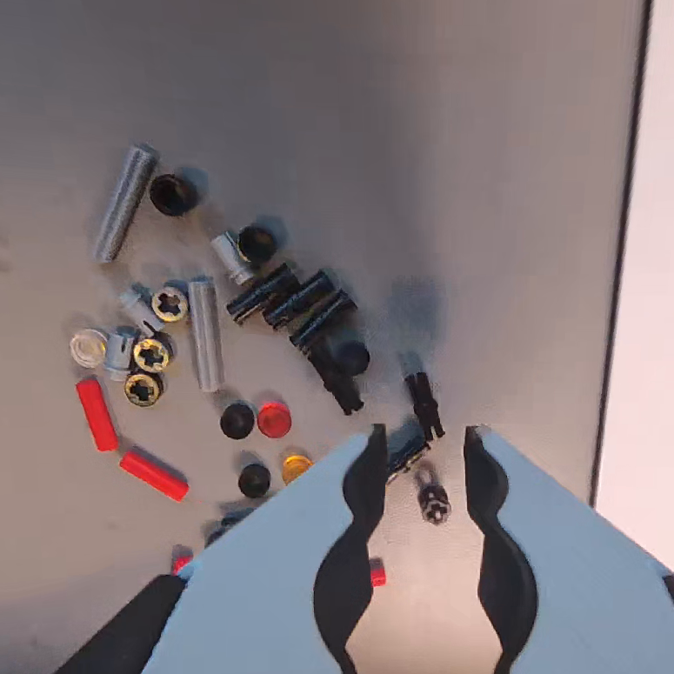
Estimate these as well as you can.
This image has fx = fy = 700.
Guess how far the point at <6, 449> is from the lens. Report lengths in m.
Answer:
0.171m
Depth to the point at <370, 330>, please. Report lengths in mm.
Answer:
164mm
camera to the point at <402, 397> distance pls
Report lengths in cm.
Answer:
16.7cm
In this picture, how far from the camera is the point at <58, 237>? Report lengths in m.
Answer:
0.162m
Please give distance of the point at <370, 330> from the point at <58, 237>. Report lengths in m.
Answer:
0.066m
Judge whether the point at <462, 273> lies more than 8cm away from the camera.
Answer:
Yep
